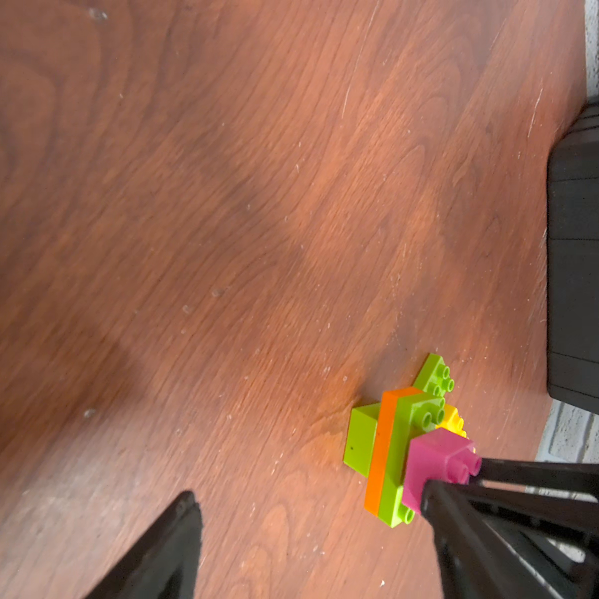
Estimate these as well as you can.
**After giving the photo a quarter turn to the right, is the gripper below or above the long lime green brick at (434, 381)?**
above

**Would the left arm have the shorter reach to the long lime green brick at (434, 381), if arms stood at the photo's left and right edges?**
no

